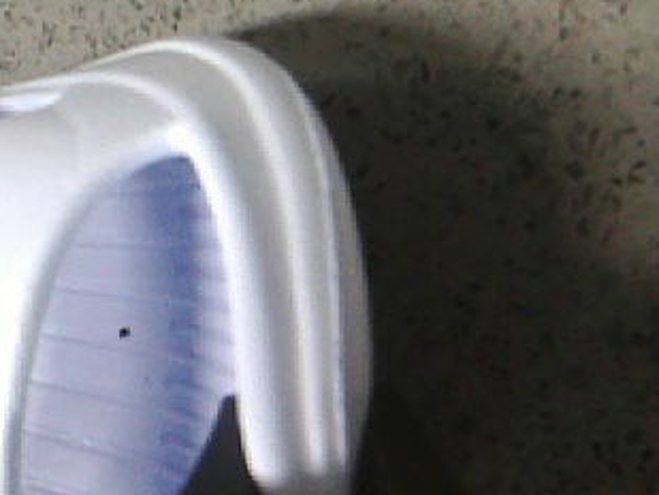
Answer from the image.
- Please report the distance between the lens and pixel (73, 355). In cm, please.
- 16.8 cm
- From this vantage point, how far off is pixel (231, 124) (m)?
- 0.116 m
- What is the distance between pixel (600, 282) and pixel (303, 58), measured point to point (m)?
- 0.068 m
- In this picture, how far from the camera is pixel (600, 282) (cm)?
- 14.0 cm
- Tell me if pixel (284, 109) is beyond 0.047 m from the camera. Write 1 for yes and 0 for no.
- 1
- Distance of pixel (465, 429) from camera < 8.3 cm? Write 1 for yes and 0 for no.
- 0
